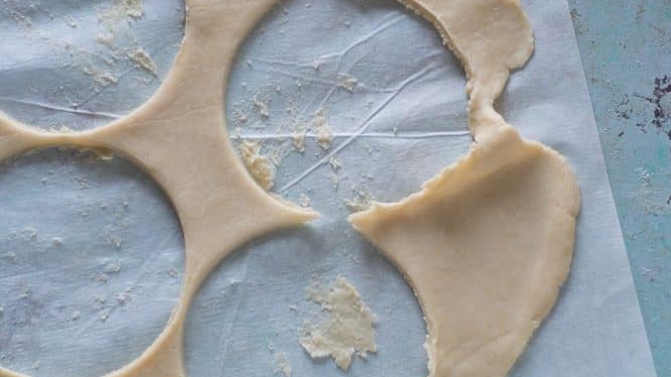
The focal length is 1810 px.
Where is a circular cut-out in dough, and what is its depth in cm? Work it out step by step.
Pixel: (346, 99)
Edge pixels: (230, 73), (466, 128)
Size in pixels = √((466 − 230)² + (128 − 73)²) = 242 px
Real size ≈ 10.0 cm
Distance from the camera = focal length × real size ÷ size in pixels = 1810 × 10.0 ÷ 242 = 74.8 cm
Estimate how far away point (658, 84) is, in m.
0.745
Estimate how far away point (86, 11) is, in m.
0.748
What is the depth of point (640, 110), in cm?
74.3
